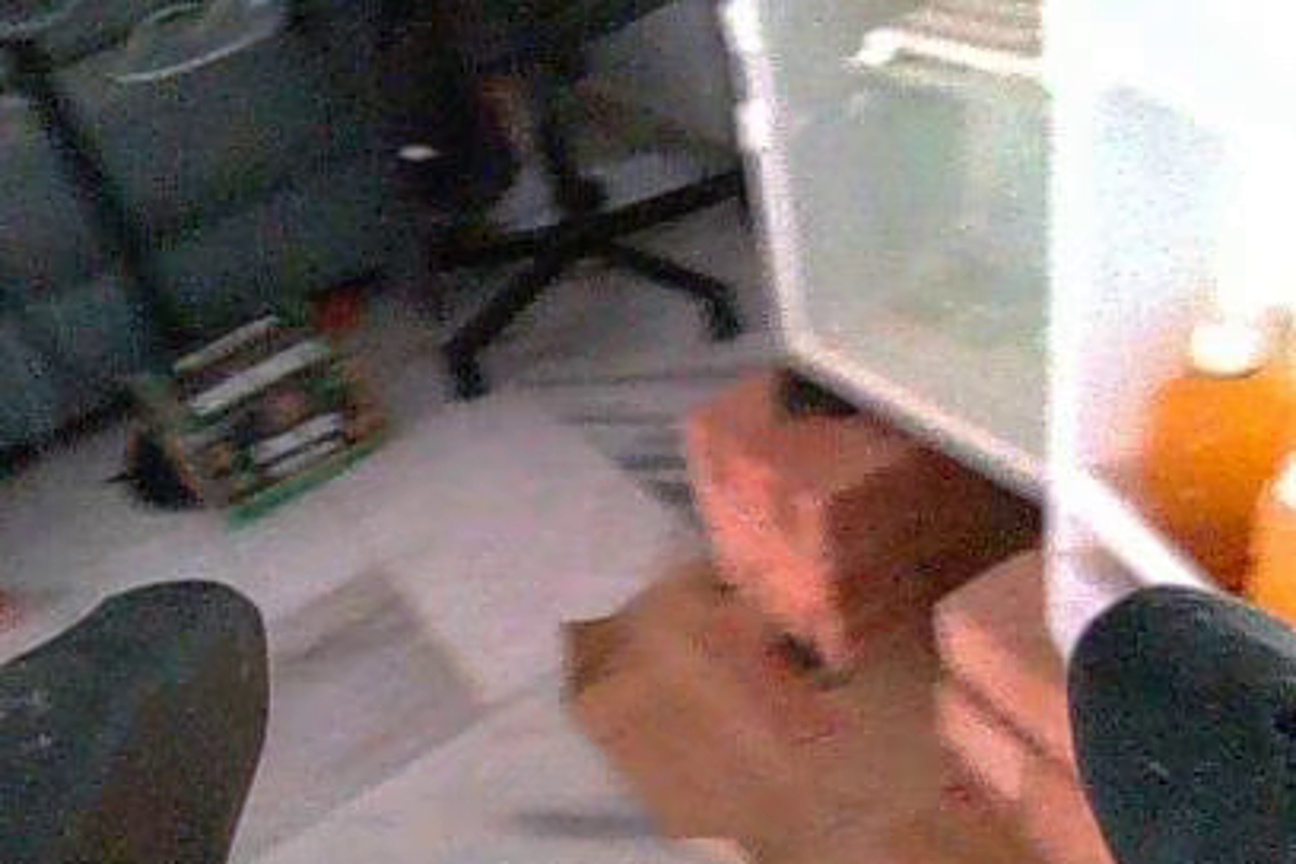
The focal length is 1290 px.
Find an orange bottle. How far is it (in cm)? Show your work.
Pixel: (1230, 414)
Opposite edges: (1178, 540), (1270, 313)
Size in the image = √((1270 − 1178)² + (540 − 313)²) = 245 px
Real size ≈ 11.4 cm
Distance from the camera = focal length × real size ÷ size in the image = 1290 × 11.4 ÷ 245 = 60.0 cm
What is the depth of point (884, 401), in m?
1.019
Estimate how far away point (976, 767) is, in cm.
95.6
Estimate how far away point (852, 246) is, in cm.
105.8
